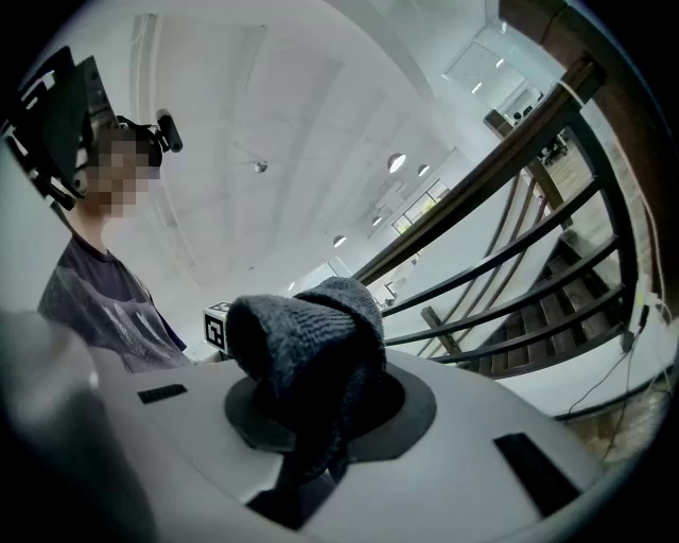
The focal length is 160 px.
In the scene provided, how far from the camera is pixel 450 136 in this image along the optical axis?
4059mm

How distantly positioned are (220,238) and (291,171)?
207.7 centimetres

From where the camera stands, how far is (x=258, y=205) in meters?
3.03

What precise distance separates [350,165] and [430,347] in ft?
14.34

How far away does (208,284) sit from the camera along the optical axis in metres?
3.71

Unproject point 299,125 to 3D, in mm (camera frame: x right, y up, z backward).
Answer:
(-672, 2462, -2174)

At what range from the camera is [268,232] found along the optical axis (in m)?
3.84

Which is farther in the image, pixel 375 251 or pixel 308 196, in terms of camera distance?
pixel 375 251

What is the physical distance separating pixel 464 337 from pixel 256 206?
440.7 centimetres

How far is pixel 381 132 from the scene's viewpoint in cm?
314.3

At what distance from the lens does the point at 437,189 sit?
5787 millimetres

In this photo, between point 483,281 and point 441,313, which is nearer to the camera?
point 483,281

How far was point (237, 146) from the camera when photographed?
185.5 cm

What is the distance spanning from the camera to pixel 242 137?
178.5cm

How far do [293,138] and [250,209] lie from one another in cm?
162.7

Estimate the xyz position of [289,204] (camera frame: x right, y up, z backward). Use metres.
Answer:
(-1.168, 1.524, -3.530)

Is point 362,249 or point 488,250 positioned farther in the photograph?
point 362,249
